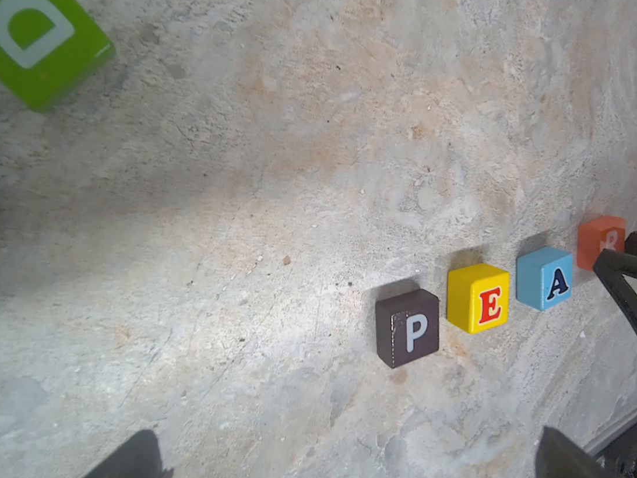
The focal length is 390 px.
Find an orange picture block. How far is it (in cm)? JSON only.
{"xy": [602, 235], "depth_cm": 26.0}
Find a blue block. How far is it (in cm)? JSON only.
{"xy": [544, 269], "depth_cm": 23.1}
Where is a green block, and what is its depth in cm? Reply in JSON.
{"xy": [15, 16], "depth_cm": 10.5}
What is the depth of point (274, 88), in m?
0.155
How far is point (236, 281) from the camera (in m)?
0.162
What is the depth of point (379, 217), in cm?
19.0
